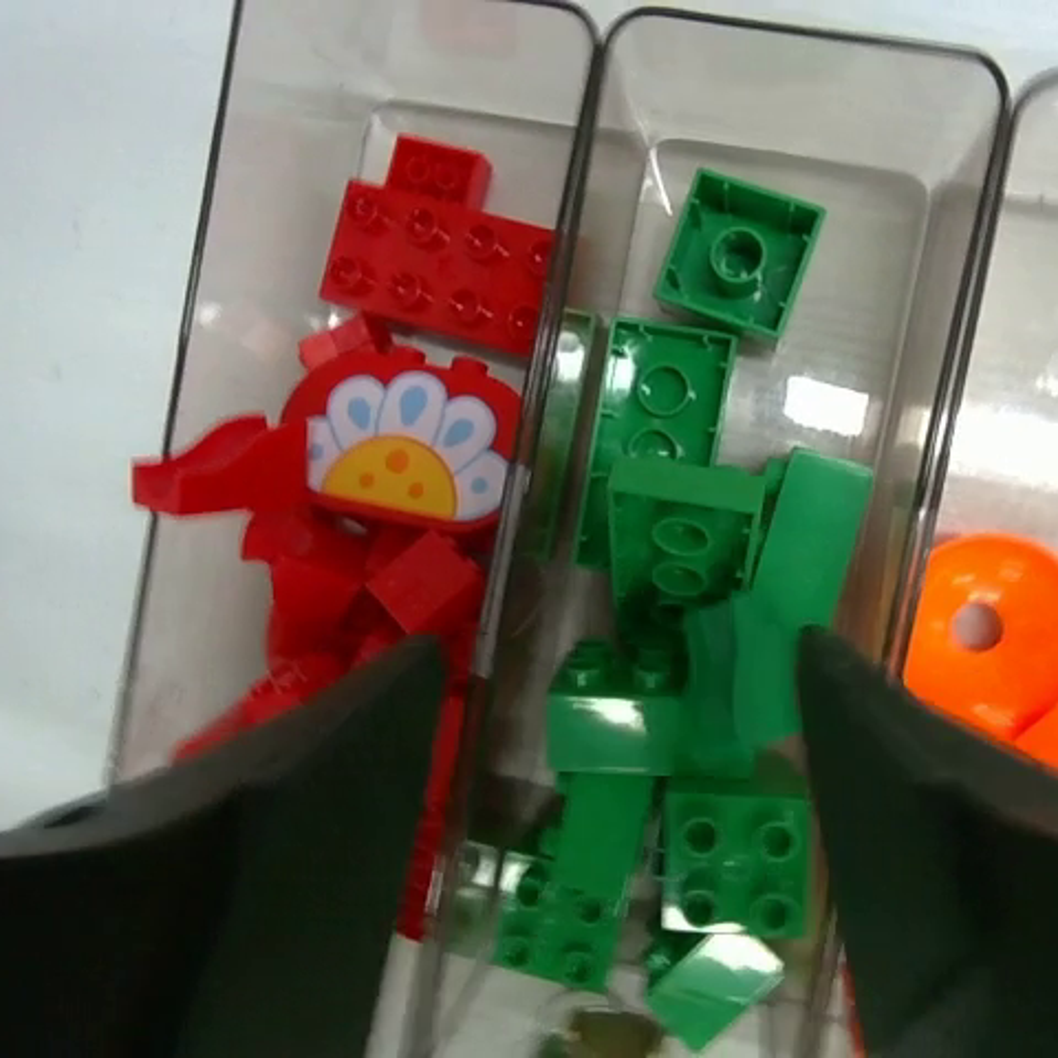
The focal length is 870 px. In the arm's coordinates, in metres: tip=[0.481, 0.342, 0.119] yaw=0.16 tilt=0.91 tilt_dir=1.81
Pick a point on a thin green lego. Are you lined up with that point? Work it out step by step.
Thin green lego: at (735, 832)
Going straight down, the gripper lands at: (655, 621)
Error right in the image: about 0.018 m
Error up in the image: about -0.043 m
Image right, in the arm's axes = (cos(yaw), sin(yaw)) = (cos(0.16), sin(0.16)) = (0.987, 0.159)
Image up, in the arm's axes = (-sin(yaw), cos(yaw)) = (-0.159, 0.987)
Move = error right * image right + error up * image up = 0.018 * (0.987, 0.159) + (-0.043) * (-0.159, 0.987) = (0.025, -0.040) m
New position = tip + move = (0.481, 0.342) + (0.025, -0.040) = (0.506, 0.302) m
Distance to move = sqrt(0.025^2 + (-0.040)^2) = 0.047 m
Lined up (within 0.02 m)? 0.047 >= 0.02, so no
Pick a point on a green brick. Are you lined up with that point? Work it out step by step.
Green brick: at (743, 236)
Going straight down, the gripper lands at: (655, 621)
Error right in the image: about 0.023 m
Error up in the image: about 0.092 m
Image right, in the arm's axes = (cos(yaw), sin(yaw)) = (cos(0.16), sin(0.16)) = (0.987, 0.159)
Image up, in the arm's axes = (-sin(yaw), cos(yaw)) = (-0.159, 0.987)
Move = error right * image right + error up * image up = 0.023 * (0.987, 0.159) + 0.092 * (-0.159, 0.987) = (0.008, 0.094) m
New position = tip + move = (0.481, 0.342) + (0.008, 0.094) = (0.489, 0.436) m
Distance to move = sqrt(0.008^2 + 0.094^2) = 0.094 m
Lined up (within 0.02 m)? 0.094 >= 0.02, so no
